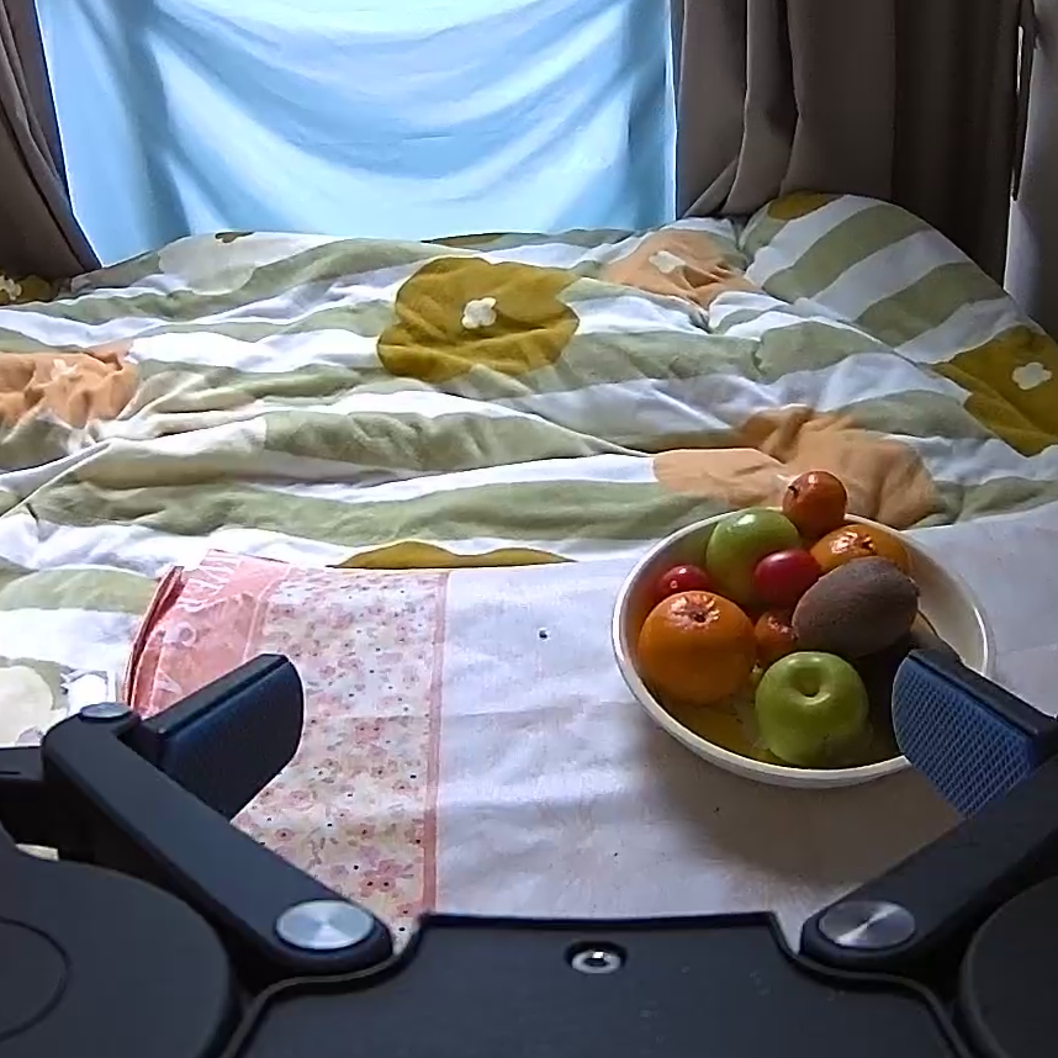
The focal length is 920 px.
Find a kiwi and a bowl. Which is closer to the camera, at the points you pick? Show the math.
Kiwi: at (860, 607), depth ≈ 41.5 cm
Bowl: at (950, 612), depth ≈ 47.7 cm
Depths: 41.5 < 47.7
Closer to the camera: kiwi
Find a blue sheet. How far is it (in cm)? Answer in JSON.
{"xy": [463, 67], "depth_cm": 152.3}
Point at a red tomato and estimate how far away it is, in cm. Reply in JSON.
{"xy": [784, 574], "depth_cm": 46.2}
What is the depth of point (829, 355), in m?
1.052
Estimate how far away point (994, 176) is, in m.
1.462
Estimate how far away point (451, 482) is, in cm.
92.3
